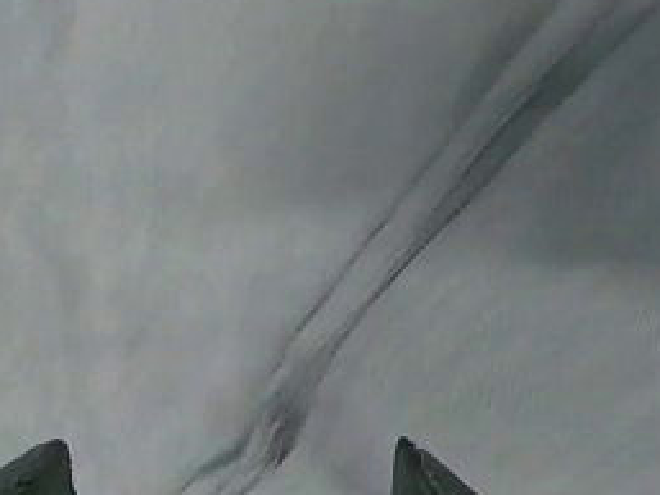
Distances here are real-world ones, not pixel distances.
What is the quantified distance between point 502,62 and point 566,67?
1.1 cm

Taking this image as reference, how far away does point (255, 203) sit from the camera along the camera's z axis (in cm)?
19.8

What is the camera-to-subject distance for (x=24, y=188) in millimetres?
196

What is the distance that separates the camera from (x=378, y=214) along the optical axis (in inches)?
7.80

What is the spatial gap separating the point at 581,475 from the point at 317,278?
7.4 cm

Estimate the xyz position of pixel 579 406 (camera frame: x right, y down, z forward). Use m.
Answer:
(0.052, 0.034, 0.214)

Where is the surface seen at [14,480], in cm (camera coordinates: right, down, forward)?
(-3.9, 2.9, 12.1)

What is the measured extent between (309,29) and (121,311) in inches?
2.70

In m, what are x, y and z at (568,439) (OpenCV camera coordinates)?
(0.051, 0.041, 0.217)

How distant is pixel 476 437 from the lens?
0.711 feet

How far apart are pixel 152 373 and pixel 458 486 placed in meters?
0.103

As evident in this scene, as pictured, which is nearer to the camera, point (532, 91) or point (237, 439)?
point (532, 91)

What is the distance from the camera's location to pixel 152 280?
20.4cm

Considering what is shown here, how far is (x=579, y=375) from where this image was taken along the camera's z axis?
8.31 inches

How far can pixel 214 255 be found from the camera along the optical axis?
0.662 feet

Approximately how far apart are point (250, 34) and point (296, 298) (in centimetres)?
5.3

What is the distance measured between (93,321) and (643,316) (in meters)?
0.112

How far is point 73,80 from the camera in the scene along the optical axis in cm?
18.8

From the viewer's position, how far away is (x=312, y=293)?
205 millimetres
